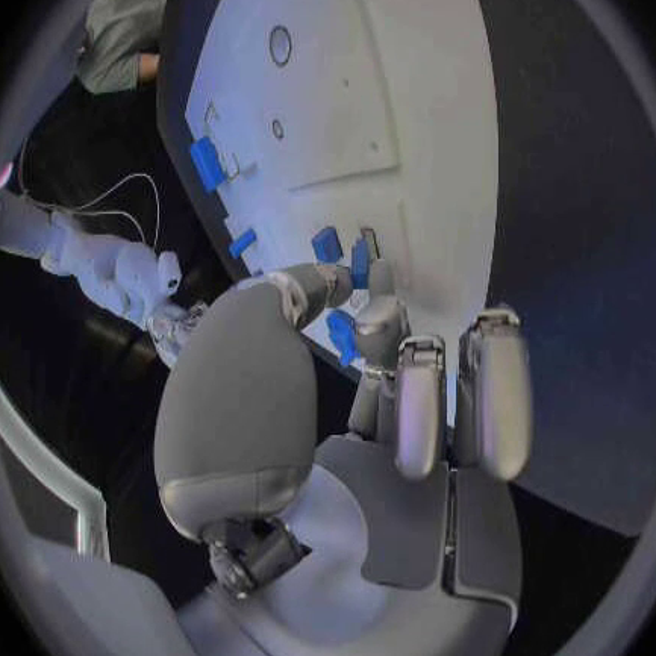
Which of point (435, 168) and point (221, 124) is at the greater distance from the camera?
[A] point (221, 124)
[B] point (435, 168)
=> [A] point (221, 124)
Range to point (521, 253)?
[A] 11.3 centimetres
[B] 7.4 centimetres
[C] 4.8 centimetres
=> [B] 7.4 centimetres
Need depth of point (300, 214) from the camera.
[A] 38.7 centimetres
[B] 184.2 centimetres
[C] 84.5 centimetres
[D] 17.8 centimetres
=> [D] 17.8 centimetres
